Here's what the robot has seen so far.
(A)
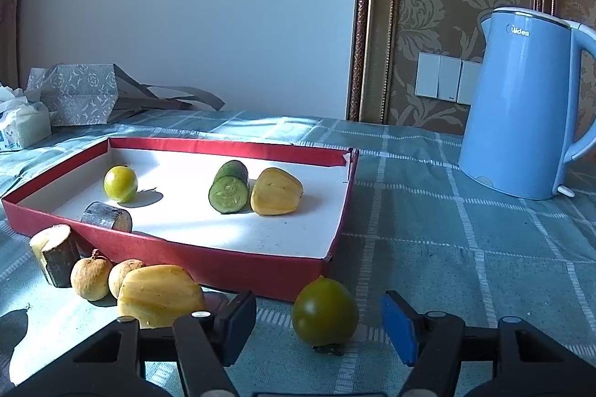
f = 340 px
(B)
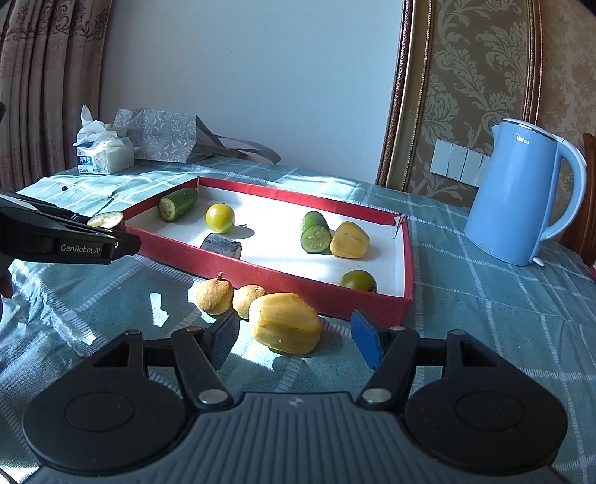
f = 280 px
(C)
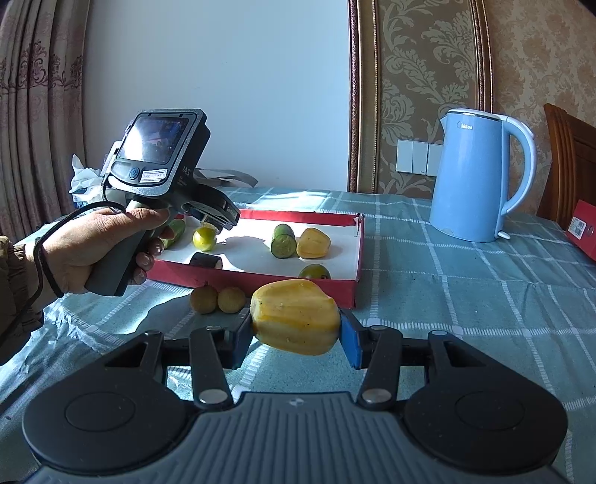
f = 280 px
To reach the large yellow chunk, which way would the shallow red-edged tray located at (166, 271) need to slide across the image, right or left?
Right.
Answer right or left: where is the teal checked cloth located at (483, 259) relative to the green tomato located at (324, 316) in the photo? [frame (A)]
Right.
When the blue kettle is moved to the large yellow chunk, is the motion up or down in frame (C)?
Down.
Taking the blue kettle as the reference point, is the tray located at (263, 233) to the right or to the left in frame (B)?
Left.
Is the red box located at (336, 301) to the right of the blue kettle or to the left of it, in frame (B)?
Left.
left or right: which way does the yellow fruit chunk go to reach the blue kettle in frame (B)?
Right.
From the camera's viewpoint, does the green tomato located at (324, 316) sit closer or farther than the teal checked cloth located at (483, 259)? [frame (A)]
Closer.
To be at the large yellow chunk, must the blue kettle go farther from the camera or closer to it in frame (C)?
Closer.
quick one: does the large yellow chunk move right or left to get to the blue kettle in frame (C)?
Right.
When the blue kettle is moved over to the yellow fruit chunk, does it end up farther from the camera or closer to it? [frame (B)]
Closer.
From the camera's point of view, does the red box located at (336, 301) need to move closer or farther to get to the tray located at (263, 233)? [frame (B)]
Farther.
